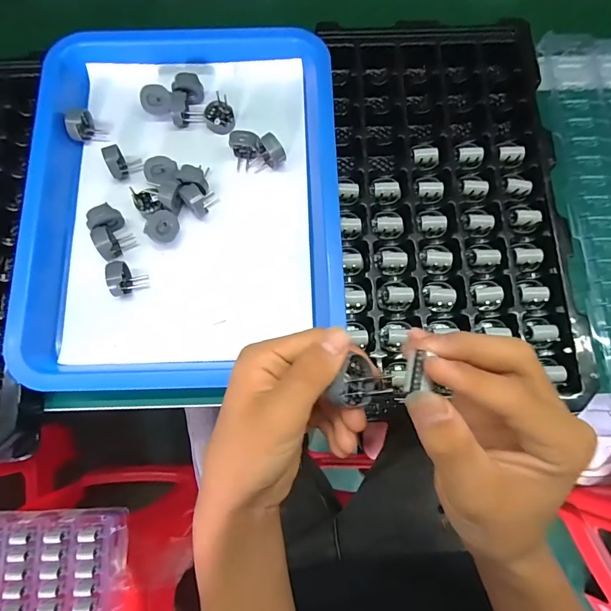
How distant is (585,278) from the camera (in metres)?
0.341

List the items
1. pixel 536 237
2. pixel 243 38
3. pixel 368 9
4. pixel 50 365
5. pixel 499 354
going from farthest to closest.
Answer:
pixel 368 9, pixel 243 38, pixel 536 237, pixel 50 365, pixel 499 354

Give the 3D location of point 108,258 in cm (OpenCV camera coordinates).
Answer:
(-16.8, -3.9, 33.4)

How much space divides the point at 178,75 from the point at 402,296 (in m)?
0.290

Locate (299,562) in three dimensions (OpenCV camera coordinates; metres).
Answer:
(-0.006, 0.256, 0.388)

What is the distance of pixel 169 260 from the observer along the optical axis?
353mm

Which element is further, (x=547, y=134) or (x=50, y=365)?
(x=547, y=134)

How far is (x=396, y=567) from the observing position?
392 mm

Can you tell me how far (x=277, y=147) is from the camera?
358mm

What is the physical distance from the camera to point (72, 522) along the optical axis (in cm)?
48.0

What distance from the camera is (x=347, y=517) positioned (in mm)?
422

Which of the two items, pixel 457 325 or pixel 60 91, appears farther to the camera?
pixel 60 91

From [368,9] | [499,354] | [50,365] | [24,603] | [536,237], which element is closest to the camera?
[499,354]

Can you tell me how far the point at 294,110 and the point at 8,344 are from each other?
0.325 metres

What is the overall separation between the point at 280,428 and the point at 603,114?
0.423 metres

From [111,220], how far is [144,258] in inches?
1.64

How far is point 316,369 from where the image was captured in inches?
7.85

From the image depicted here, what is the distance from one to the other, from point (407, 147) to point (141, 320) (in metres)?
0.279

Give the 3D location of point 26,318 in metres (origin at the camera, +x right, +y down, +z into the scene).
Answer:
(-0.223, 0.011, 0.310)

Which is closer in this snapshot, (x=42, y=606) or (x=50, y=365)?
(x=50, y=365)

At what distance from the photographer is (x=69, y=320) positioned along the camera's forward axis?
0.331 metres

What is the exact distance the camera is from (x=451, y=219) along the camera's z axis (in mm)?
351

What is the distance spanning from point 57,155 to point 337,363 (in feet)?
1.076
